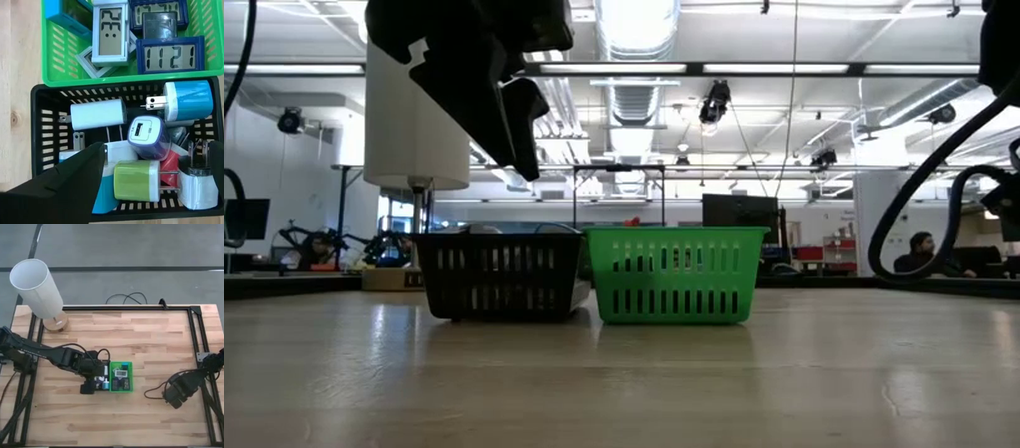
the spot at pixel <148, 145> depth estimate: 15.6 cm
more remote of the black tray near <45, 134> and the spot at pixel <194, 105>: the black tray near <45, 134>
depth gap the green tray near <60, 56> vs the spot at pixel <58, 166>: 11.3 cm
